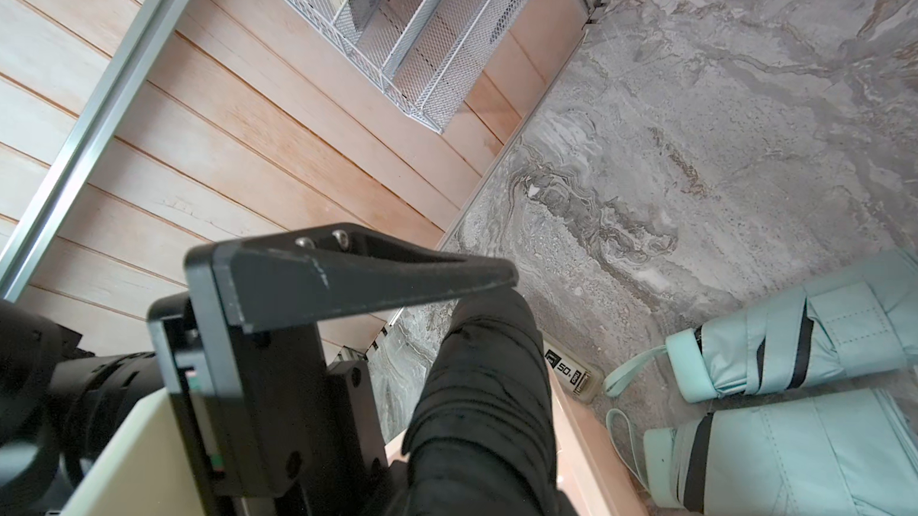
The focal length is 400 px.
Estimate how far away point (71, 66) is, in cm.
45.2
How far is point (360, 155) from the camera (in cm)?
61.2
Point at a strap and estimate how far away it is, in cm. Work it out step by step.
Pixel: (621, 376)
Edges: (604, 393), (655, 347)
Span in pixels = √((655 - 604)² + (393 - 347)²) = 69 px
True span ≈ 6.4 cm
Depth = focal length × true span / span in pixels = 400 × 6.4 / 69 = 37.1 cm
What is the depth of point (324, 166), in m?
0.597
